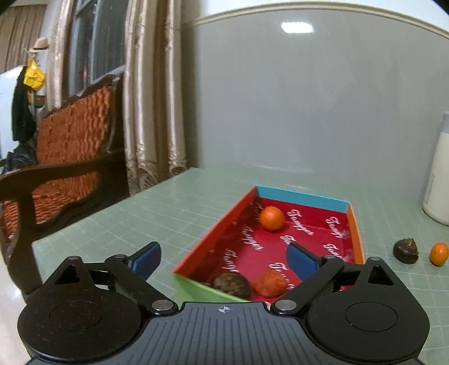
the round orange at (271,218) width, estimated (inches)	1.6
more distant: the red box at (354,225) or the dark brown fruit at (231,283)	red box
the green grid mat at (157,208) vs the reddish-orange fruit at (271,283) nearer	reddish-orange fruit
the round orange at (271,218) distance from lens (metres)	0.309
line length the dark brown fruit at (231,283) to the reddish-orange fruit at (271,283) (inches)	1.7
